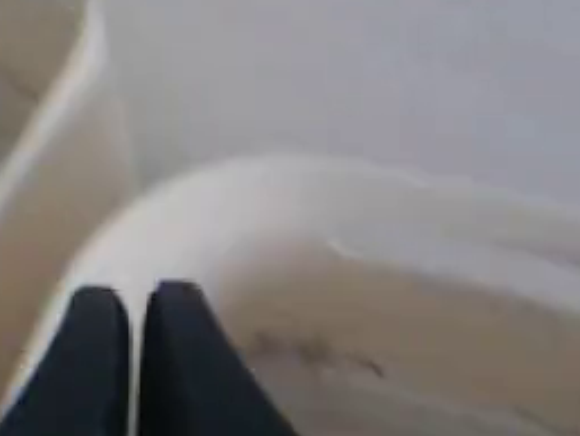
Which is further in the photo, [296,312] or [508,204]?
[296,312]

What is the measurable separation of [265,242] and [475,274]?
0.06 m

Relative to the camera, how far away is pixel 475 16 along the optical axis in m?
0.45

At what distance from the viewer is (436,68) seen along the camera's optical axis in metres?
0.44

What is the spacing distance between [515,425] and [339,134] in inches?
4.74

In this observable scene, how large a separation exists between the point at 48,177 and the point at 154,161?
138 mm

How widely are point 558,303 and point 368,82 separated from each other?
16.0cm

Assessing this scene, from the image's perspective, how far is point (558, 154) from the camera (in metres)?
0.42

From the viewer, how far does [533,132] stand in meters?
0.43

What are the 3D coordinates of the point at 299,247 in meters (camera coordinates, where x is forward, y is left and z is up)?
(0.301, -0.002, -0.008)

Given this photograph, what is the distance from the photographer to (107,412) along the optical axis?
0.295 feet

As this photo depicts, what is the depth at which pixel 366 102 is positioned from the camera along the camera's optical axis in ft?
1.43

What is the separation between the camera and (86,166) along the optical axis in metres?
0.33

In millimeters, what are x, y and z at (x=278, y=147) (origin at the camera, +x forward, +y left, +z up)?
(431, 4, 27)

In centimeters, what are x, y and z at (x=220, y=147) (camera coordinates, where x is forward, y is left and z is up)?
(43.2, 2.7, 2.7)

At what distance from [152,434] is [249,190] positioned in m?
0.17

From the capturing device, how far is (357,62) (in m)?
0.44

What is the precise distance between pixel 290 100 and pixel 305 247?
14.6cm

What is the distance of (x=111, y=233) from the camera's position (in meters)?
0.26
